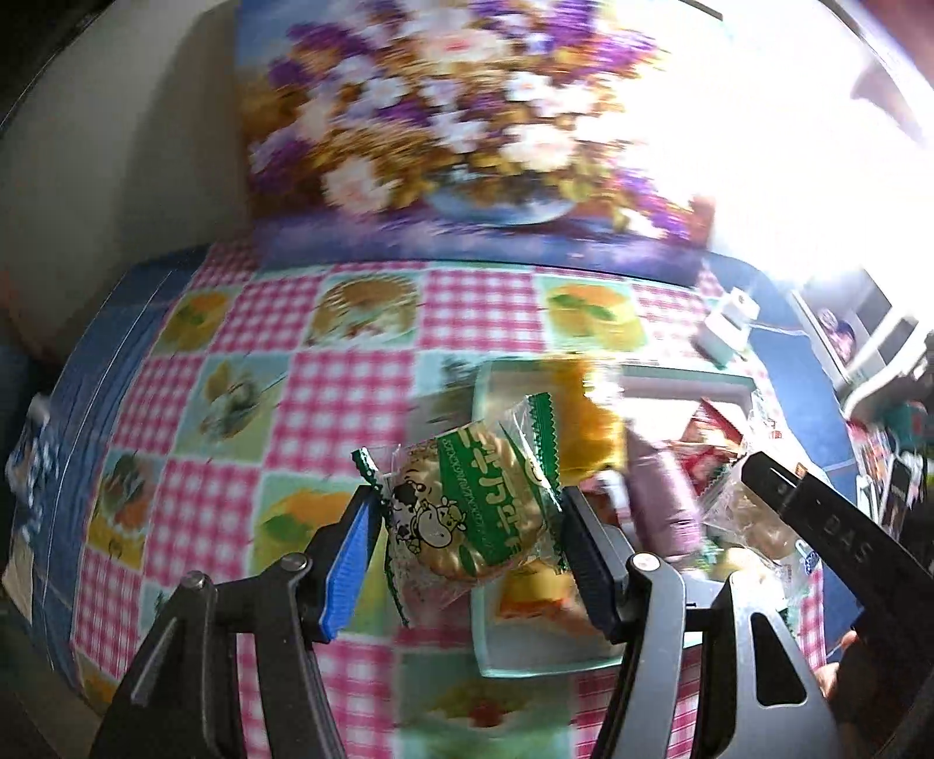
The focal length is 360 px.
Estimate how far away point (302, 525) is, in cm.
24.2
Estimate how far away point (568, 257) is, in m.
0.395
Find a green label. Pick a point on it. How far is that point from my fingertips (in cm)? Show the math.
Where the fingertips would meet: at (464, 494), depth ≈ 13.1 cm
Green label: at (471, 470), depth ≈ 10.8 cm
Ahead = object depth - fingertip depth = 10.8 - 13.1 = -2.3 cm
Right of the fingertips ≈ 0.2 cm
Down from the fingertips ≈ -1.4 cm
Distance = √(ahead² + right² + down²) = √((-2.3)² + 0.2² + (-1.4)²) = 2.7 cm
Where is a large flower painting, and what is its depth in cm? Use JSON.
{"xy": [474, 111], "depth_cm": 28.2}
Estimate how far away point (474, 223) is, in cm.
37.2
